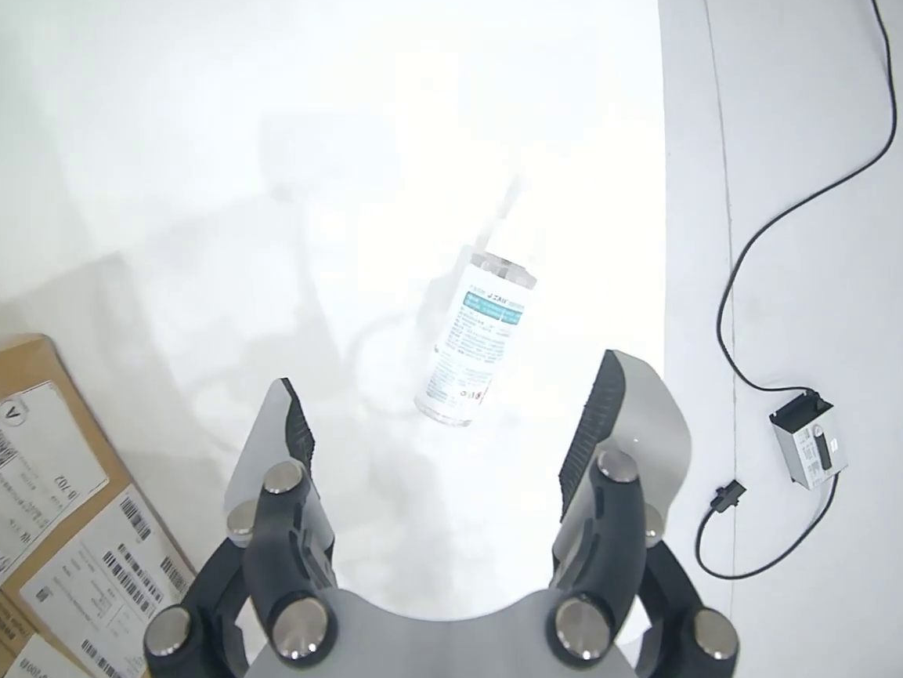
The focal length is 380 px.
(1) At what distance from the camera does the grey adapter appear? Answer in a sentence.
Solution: The depth is 945 mm.
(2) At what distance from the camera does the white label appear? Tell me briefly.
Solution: Roughly 203 mm from the viewpoint.
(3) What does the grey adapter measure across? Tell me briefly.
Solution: 150 mm wide.
